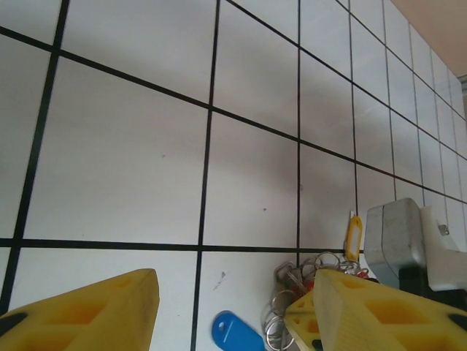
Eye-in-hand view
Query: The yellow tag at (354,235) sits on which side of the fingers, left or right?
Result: Right.
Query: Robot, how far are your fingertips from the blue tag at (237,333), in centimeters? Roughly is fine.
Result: 13 cm.
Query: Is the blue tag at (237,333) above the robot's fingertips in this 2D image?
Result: Nope.
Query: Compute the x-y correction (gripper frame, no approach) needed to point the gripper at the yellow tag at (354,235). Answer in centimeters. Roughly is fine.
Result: Right 13 cm, down 12 cm.
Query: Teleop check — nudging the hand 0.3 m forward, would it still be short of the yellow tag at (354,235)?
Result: Nope.
